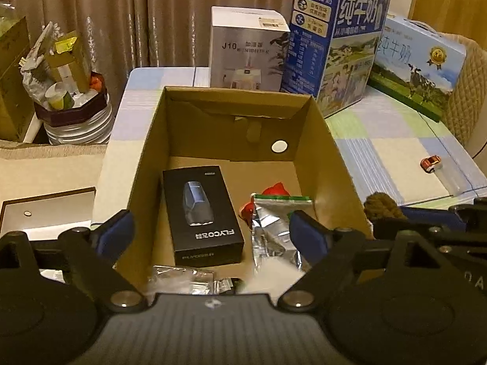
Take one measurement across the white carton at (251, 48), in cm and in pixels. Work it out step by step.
Actual size ≈ 13.4 cm
Edge pixels: (210, 46), (286, 51)
Apparent size = sqrt((286 - 210)^2 + (51 - 46)^2) = 76 px
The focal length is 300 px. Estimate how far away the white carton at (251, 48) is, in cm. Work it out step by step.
Depth = focal length * actual size / apparent size = 300 * 13.4 / 76 = 52.9 cm
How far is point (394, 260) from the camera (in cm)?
7.1
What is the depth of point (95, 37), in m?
1.48
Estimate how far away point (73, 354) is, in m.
0.04
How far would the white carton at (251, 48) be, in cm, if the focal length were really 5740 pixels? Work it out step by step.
Depth = focal length * actual size / apparent size = 5740 * 13.4 / 76 = 1012.1 cm
